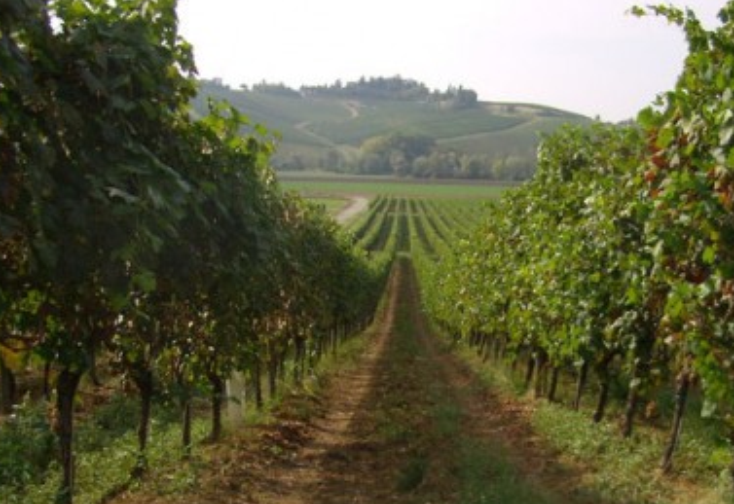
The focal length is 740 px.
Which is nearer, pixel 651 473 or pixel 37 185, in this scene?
pixel 37 185

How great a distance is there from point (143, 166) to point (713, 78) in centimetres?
441

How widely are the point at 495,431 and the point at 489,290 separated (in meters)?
6.26

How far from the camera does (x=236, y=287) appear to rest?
23.3 ft

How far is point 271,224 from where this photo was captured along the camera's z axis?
319 inches

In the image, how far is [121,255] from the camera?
4142 millimetres

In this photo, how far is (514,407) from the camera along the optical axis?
14958 millimetres

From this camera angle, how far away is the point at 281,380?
18.5 m

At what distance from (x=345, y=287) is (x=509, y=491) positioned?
1576 centimetres

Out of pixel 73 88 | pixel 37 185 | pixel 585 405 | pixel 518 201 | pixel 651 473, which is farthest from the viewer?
pixel 518 201

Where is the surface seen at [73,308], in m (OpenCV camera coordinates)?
(-2.04, 0.40, 5.22)

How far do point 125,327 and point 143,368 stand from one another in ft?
4.49

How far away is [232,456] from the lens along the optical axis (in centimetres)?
1042

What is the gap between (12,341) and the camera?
5001mm

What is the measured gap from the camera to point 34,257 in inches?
155

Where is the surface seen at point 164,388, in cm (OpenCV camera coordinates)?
(-240, 163, 885)

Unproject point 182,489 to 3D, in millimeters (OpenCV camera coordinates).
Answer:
(-2107, 2717, 8424)

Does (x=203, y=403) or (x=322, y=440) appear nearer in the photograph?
(x=322, y=440)

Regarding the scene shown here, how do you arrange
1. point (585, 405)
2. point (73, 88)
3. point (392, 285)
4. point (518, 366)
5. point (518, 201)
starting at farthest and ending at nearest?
point (392, 285)
point (518, 366)
point (518, 201)
point (585, 405)
point (73, 88)

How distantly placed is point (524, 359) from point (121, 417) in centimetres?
1228

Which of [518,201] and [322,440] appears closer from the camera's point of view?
[322,440]

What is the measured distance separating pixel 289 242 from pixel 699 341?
7.04 meters

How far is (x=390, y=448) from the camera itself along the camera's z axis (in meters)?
11.8
